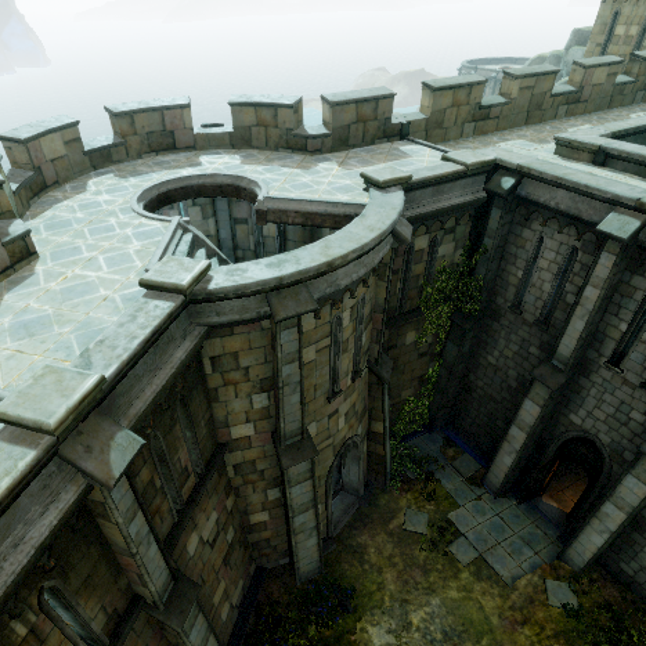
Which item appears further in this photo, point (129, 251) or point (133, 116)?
point (133, 116)

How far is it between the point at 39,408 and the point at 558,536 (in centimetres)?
1601

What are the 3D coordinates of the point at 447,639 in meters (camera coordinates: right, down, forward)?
(3.50, 9.03, 12.21)

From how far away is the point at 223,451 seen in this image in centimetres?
1020

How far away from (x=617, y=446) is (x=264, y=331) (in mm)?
10630

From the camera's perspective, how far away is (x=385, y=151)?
1489 cm

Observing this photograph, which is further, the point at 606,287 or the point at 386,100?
the point at 386,100

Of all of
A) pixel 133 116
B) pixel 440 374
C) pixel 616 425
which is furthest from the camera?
pixel 440 374

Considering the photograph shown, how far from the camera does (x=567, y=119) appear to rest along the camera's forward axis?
64.3 ft

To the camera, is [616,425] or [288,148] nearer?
[616,425]

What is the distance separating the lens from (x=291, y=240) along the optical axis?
16.6m

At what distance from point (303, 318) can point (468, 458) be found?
10988mm

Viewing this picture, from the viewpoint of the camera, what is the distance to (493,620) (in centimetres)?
1265

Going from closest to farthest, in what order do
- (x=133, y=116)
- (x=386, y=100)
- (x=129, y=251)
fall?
(x=129, y=251) → (x=133, y=116) → (x=386, y=100)

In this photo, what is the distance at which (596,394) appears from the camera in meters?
13.0

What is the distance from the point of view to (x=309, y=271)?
27.1ft

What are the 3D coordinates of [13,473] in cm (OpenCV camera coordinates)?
(-333, 161, 436)

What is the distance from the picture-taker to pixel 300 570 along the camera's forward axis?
42.4ft

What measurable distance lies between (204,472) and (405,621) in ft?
26.1

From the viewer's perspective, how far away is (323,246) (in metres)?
8.94

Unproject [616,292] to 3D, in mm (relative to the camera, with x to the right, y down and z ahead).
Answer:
(7322, -704, 11954)

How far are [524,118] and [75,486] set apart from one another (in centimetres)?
1988

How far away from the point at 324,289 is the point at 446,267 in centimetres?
742
